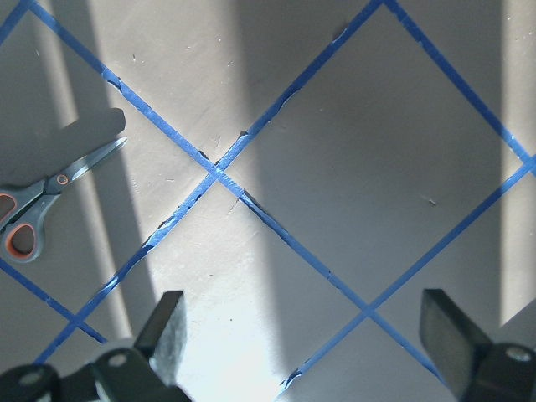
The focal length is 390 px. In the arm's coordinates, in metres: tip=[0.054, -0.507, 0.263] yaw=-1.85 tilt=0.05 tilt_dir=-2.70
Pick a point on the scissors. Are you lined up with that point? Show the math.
Scissors: pixel (25, 205)
Where the gripper would land: (283, 178)
Error right in the picture: about -0.261 m
Error up in the picture: about -0.019 m
Picture right, in the arm's axes = (cos(yaw), sin(yaw)) = (cos(-1.85), sin(-1.85)) = (-0.276, -0.961)
Picture up, in the arm's axes = (-sin(yaw), cos(yaw)) = (0.961, -0.276)
Move = error right * picture right + error up * picture up = -0.261 * (-0.276, -0.961) + (-0.019) * (0.961, -0.276) = (0.054, 0.256) m
Target = tip + move = (0.054, -0.507) + (0.054, 0.256) = (0.108, -0.251) m
Distance to move = sqrt(0.054^2 + 0.256^2) = 0.262 m
Lined up (within 0.02 m)? 0.262 >= 0.02, so no
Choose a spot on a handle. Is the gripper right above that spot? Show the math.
Handle: pixel (23, 240)
Where the gripper would land: (283, 178)
Error right in the picture: about -0.276 m
Error up in the picture: about -0.058 m
Picture right, in the arm's axes = (cos(yaw), sin(yaw)) = (cos(-1.85), sin(-1.85)) = (-0.276, -0.961)
Picture up, in the arm's axes = (-sin(yaw), cos(yaw)) = (0.961, -0.276)
Move = error right * picture right + error up * picture up = -0.276 * (-0.276, -0.961) + (-0.058) * (0.961, -0.276) = (0.020, 0.281) m
Target = tip + move = (0.054, -0.507) + (0.020, 0.281) = (0.074, -0.226) m
Distance to move = sqrt(0.020^2 + 0.281^2) = 0.282 m
Lined up (within 0.02 m)? 0.282 >= 0.02, so no
